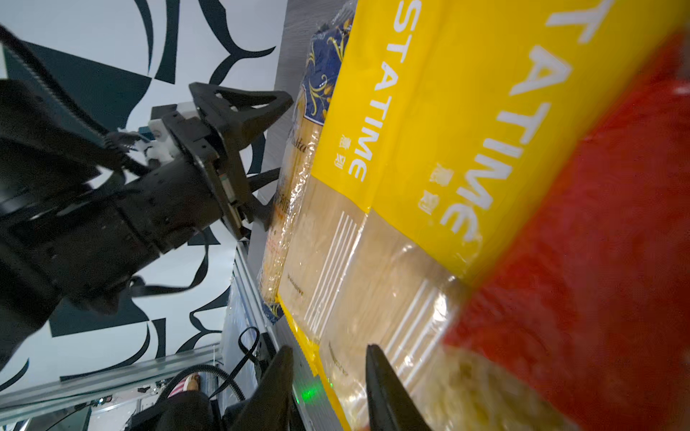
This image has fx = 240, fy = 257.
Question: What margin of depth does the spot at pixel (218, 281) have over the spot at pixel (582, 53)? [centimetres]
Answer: about 47.1 cm

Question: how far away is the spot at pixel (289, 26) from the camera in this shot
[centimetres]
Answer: about 31.5 cm

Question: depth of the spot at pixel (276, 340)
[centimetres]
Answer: about 33.6 cm

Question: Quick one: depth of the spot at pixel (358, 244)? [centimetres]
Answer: about 15.7 cm

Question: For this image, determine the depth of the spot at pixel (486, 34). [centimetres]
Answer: about 9.4 cm

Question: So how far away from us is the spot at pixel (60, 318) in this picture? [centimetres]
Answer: about 42.2 cm

